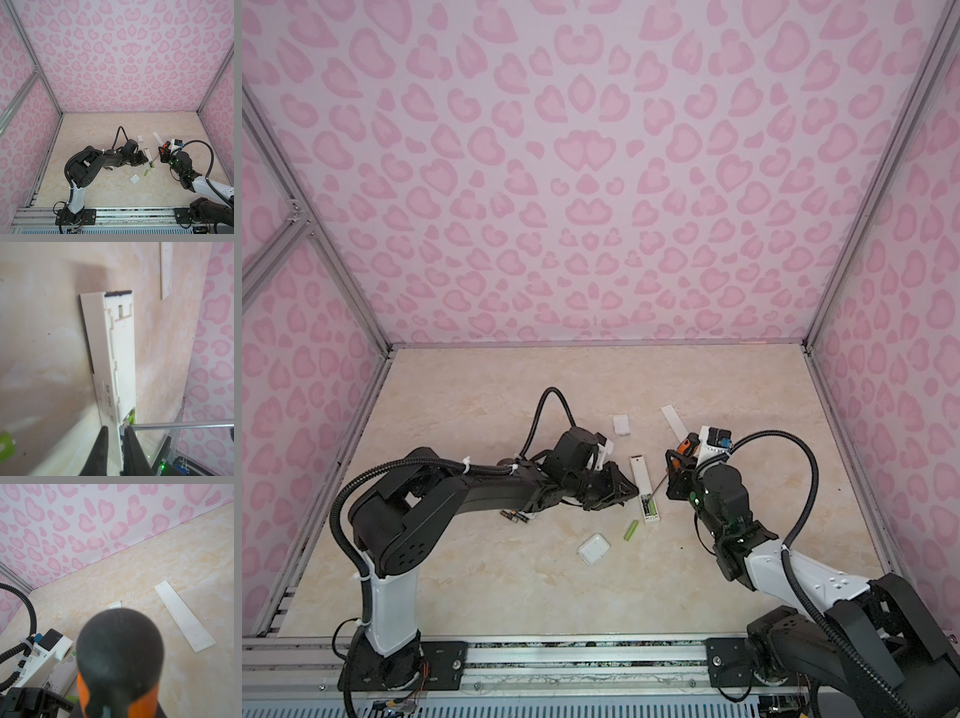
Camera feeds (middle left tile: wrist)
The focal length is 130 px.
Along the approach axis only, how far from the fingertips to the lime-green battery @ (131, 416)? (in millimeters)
24
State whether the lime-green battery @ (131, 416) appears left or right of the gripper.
right
